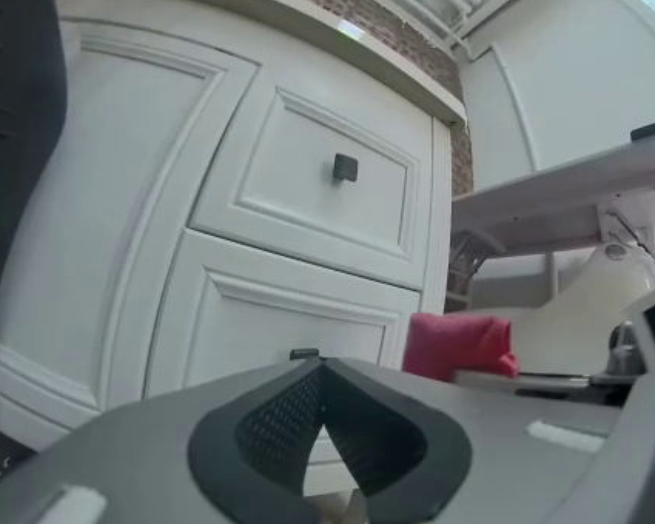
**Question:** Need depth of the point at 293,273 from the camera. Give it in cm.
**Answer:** 22.7

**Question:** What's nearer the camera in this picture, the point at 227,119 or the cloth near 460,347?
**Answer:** cloth near 460,347

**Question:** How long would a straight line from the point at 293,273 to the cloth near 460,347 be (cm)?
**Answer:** 15.7

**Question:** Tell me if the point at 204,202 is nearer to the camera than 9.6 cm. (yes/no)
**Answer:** No.

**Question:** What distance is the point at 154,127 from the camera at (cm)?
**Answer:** 17.9

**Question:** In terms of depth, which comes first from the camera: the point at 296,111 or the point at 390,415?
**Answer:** point at 390,415

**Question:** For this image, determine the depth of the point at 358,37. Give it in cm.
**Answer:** 25.4

